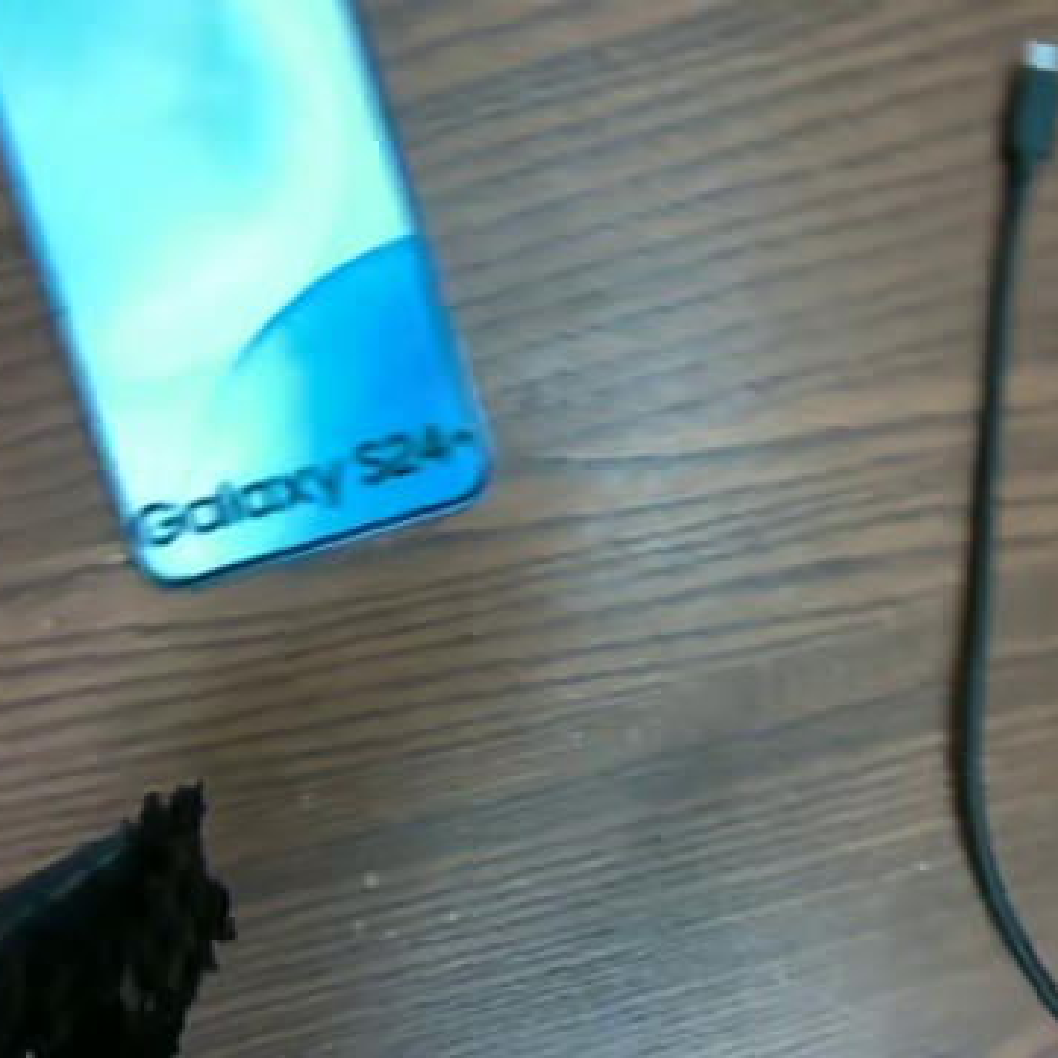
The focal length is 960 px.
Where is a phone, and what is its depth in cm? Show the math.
Location: (224, 265)
Edges: (52, 301), (408, 190)
Span in pixels = √((408 - 52)² + (301 - 190)²) = 373 px
True span ≈ 7.5 cm
Depth = focal length · true span / span in pixels = 960 · 7.5 / 373 = 19.3 cm
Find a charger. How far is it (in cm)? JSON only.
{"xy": [985, 589], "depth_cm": 23.2}
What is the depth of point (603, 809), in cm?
21.9
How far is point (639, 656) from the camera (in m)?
0.220
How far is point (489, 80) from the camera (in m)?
0.211
